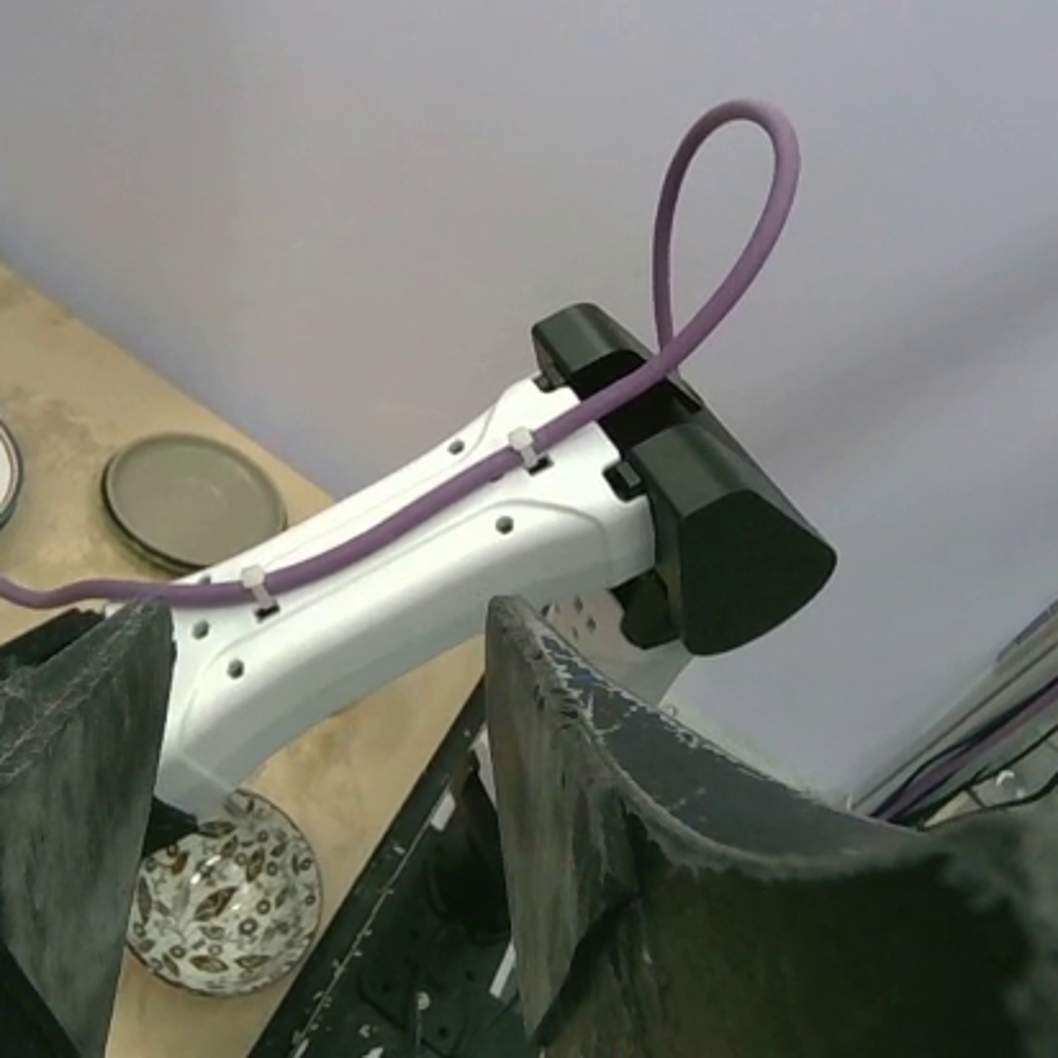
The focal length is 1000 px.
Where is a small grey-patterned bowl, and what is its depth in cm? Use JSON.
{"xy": [227, 902], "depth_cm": 57.4}
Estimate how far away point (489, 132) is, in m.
0.73
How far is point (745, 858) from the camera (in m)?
0.04
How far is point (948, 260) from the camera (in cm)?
62.1
